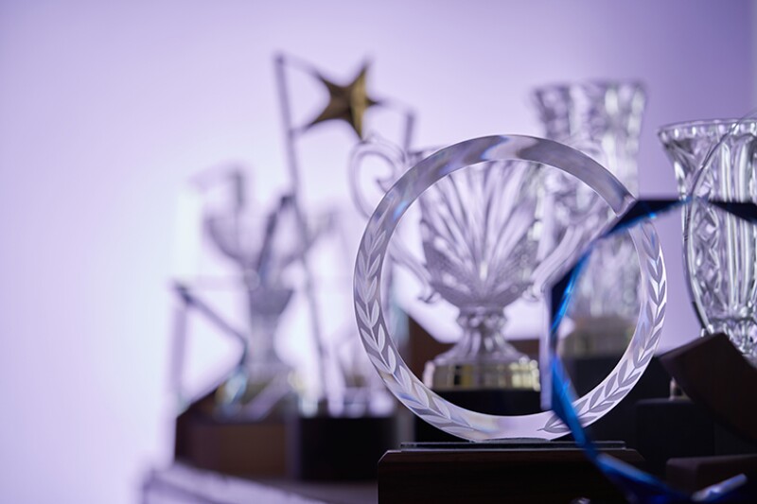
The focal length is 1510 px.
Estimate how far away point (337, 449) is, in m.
1.203
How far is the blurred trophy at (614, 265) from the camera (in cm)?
128.3
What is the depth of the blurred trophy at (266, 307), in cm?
163.3
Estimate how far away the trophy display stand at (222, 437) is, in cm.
150.9
